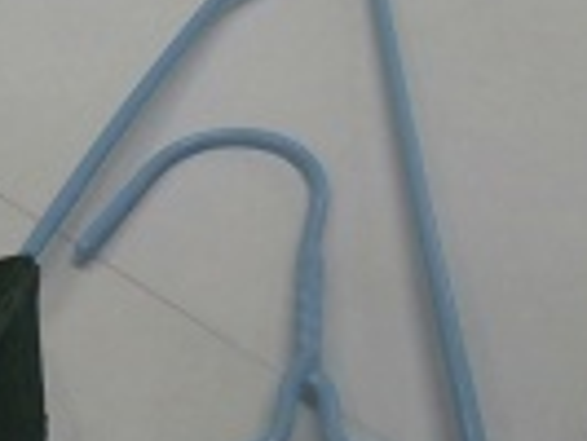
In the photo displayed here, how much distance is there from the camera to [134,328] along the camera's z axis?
0.215 meters

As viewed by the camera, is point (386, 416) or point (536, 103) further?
point (536, 103)

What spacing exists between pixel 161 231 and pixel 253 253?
2.5 centimetres

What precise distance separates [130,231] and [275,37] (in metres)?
0.085

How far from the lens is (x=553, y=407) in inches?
7.73

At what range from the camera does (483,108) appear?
0.262 m

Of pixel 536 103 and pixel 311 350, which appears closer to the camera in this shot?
pixel 311 350

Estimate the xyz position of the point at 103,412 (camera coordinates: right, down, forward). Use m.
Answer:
(-0.040, 0.041, 0.199)

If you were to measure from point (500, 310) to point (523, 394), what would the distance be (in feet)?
0.073

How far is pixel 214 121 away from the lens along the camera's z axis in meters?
0.263

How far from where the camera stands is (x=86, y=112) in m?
0.268

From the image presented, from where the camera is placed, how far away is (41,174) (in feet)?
0.826

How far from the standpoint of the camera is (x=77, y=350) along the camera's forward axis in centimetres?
21.1

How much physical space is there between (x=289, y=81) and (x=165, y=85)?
0.035 metres

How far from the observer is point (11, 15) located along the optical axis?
0.302m

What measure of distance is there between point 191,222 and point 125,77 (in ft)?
0.210

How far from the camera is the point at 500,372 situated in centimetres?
20.3

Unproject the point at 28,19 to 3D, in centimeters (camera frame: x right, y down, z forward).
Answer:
(-8.3, -6.3, 30.0)

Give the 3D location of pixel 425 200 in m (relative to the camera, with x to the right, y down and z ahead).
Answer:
(0.032, -0.004, 0.235)

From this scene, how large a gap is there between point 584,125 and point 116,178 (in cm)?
12.2
